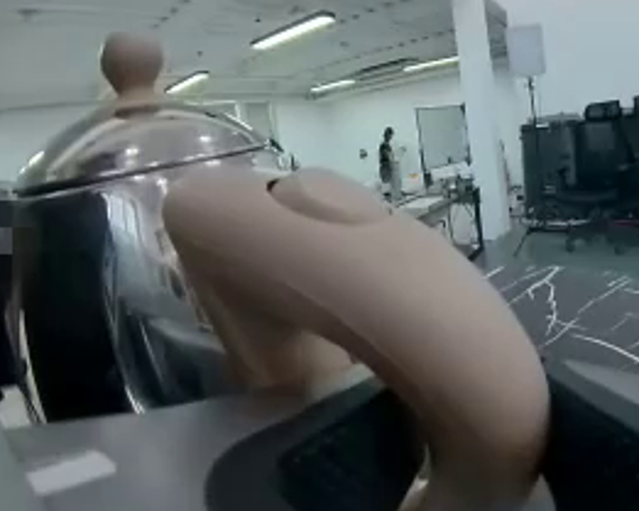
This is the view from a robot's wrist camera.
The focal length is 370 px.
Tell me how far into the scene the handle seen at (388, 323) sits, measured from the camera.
approx. 4.1 in

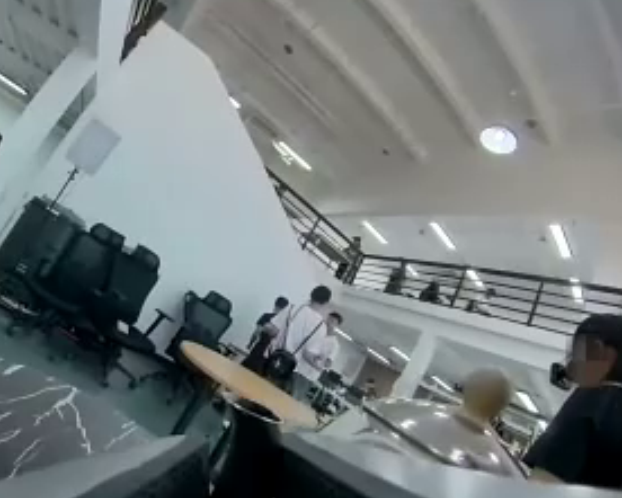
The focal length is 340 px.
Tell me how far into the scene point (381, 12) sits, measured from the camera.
approx. 191.2 in

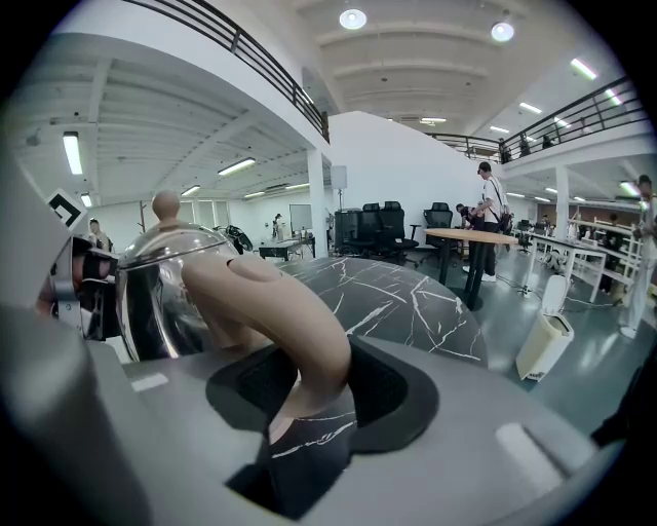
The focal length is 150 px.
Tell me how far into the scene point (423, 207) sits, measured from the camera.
approx. 123.3 in

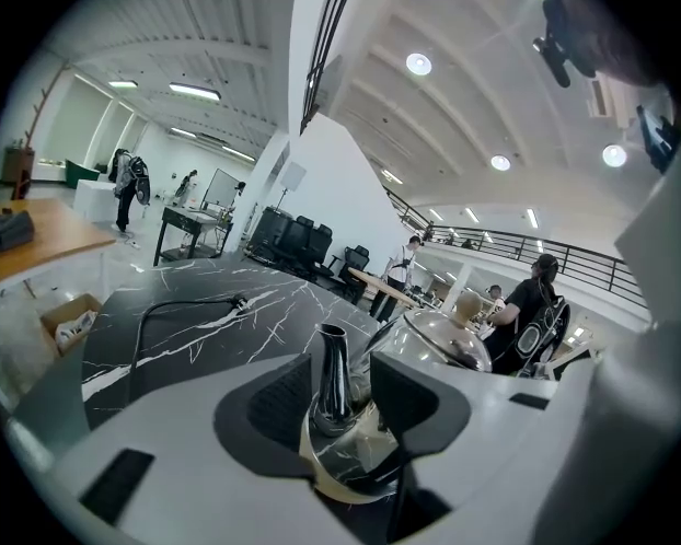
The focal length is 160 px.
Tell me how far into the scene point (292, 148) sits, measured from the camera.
approx. 121.8 in

